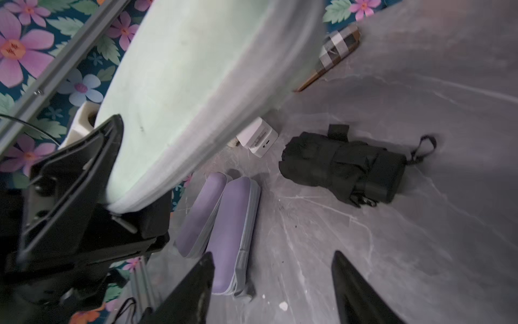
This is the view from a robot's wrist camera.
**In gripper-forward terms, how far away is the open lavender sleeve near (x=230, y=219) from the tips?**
17.1 cm

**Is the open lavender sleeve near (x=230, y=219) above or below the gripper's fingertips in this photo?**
above

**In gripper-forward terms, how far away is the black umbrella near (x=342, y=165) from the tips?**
13.0 cm

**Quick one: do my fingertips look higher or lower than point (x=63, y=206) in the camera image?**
lower

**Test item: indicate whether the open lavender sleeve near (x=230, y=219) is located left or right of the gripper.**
left

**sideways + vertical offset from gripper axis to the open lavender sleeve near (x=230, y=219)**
left 6.4 cm; down 13.8 cm

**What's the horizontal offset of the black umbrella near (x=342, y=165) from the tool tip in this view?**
right 8.9 cm

